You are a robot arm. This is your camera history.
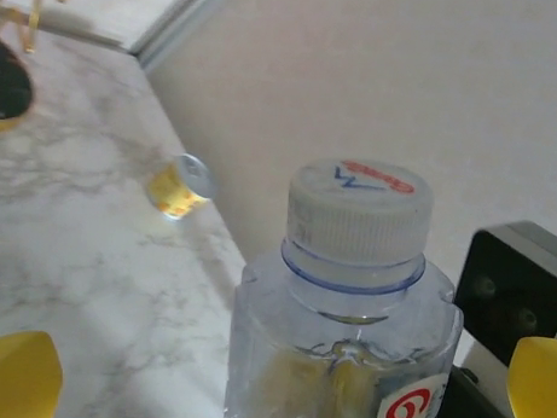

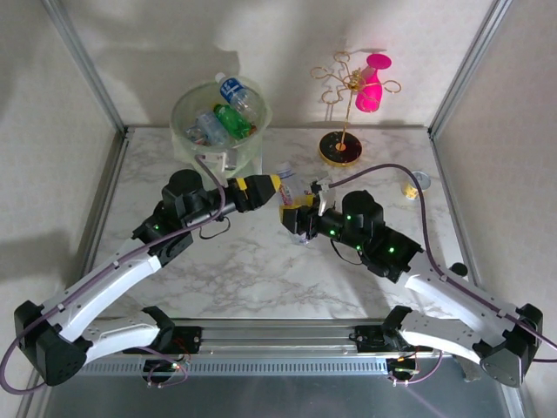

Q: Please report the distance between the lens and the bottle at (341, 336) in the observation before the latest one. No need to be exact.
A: 11 cm
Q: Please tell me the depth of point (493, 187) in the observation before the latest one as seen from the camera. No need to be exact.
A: 65 cm
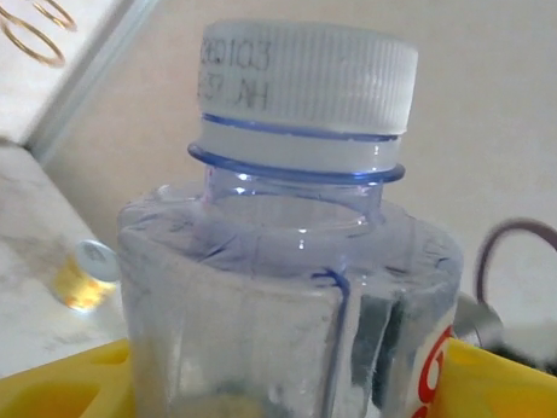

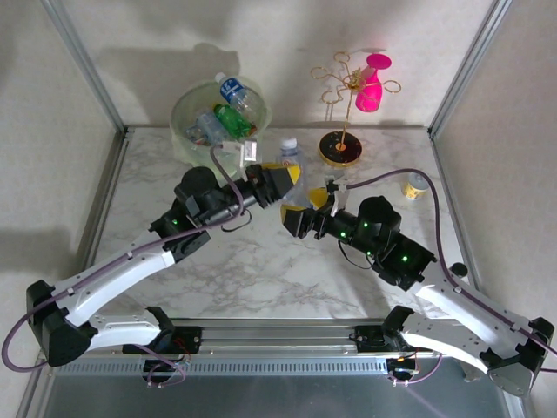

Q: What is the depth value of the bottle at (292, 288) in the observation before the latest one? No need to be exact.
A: 6 cm
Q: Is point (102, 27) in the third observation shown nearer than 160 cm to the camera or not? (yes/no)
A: Yes
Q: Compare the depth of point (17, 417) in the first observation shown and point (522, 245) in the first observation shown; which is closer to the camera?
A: Point (17, 417) in the first observation shown
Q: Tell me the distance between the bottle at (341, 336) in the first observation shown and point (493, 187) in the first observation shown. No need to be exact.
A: 61 cm
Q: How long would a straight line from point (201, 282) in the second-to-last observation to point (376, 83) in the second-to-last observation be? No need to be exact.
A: 4 cm
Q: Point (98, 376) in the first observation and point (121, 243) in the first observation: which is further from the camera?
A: Point (121, 243) in the first observation
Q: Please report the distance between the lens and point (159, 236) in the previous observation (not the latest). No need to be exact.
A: 7 cm
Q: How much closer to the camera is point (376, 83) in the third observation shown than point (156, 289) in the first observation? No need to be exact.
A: 50 cm
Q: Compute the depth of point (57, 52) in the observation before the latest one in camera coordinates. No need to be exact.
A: 73 cm
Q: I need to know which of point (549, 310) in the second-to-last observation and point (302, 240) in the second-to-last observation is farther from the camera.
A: Point (549, 310) in the second-to-last observation
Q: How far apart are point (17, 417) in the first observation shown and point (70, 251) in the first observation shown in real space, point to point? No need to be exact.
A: 46 cm
